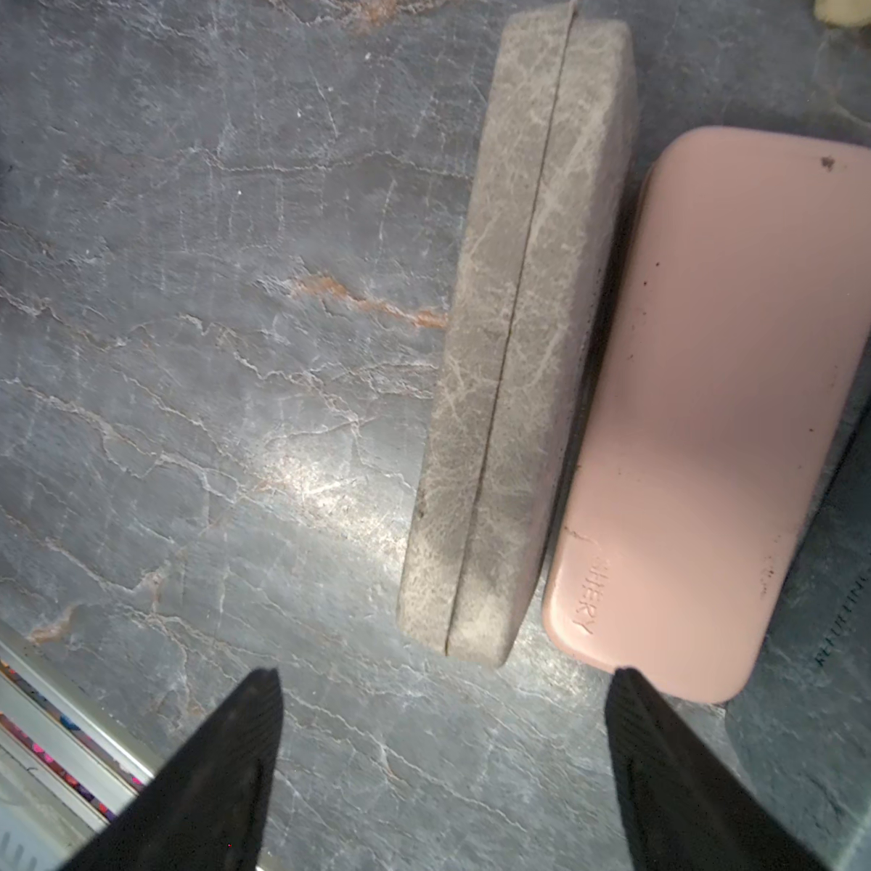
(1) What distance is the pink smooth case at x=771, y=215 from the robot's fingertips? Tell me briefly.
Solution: 14.6 centimetres in a straight line.
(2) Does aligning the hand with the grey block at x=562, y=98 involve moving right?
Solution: Yes
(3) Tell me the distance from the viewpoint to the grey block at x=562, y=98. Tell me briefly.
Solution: Roughly 11.6 centimetres.
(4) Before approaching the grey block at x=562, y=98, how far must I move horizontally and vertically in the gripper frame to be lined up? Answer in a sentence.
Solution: Move the gripper 2.9 centimetres right and 10.0 centimetres up.
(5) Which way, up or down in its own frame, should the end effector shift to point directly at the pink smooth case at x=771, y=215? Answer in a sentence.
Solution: Move up.
